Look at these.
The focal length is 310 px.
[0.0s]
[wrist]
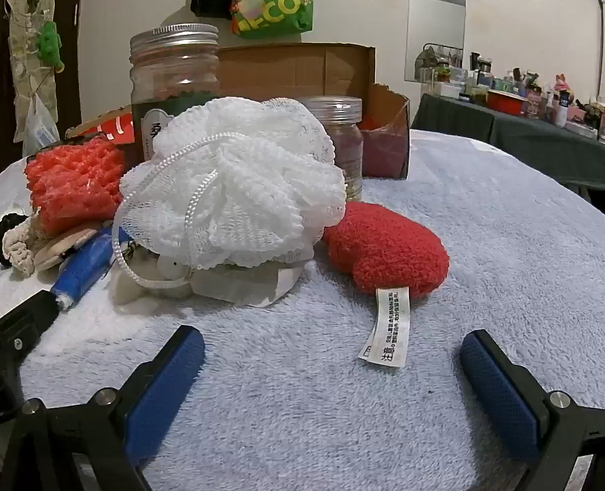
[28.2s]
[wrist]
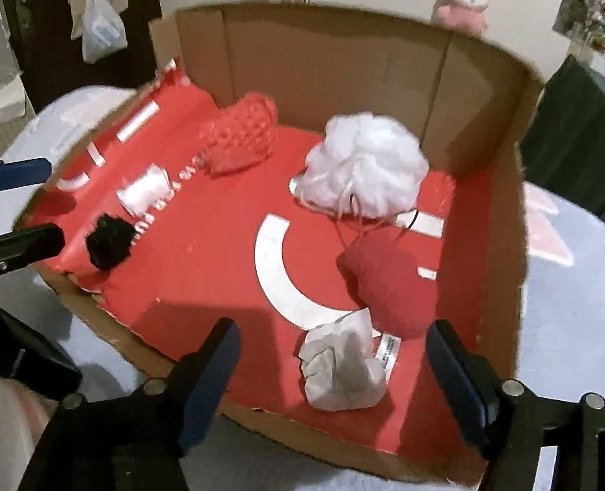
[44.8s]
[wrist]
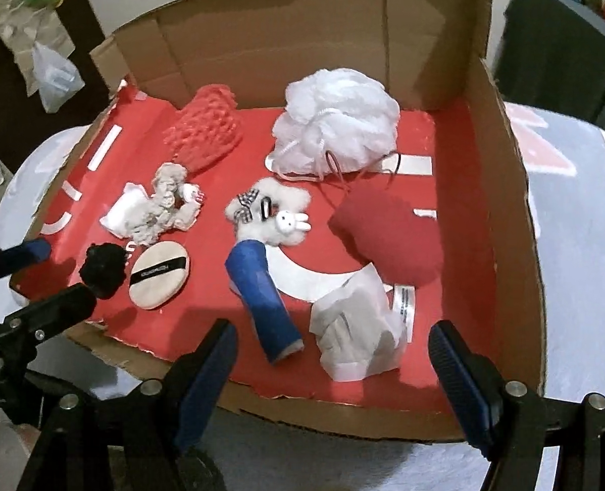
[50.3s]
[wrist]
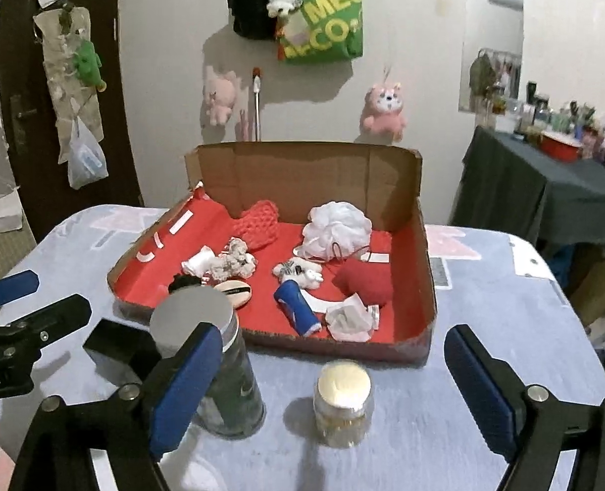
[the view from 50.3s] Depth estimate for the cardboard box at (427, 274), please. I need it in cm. 28.6 cm
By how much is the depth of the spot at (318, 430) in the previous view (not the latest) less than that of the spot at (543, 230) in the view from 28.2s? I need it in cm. 12.2 cm
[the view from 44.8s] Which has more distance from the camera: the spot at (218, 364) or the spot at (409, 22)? The spot at (409, 22)
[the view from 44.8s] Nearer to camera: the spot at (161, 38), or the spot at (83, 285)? The spot at (83, 285)
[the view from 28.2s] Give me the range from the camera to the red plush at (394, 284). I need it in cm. 17.9 cm
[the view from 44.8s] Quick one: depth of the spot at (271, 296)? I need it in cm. 17.5 cm
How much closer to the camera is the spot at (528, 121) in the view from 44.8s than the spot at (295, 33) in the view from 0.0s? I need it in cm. 84.7 cm
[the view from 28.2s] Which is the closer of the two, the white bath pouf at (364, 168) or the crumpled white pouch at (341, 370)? The crumpled white pouch
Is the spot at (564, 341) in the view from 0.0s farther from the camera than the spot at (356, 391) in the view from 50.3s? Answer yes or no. No
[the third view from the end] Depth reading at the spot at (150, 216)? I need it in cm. 25.4 cm
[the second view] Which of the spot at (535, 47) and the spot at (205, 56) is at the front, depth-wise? The spot at (205, 56)
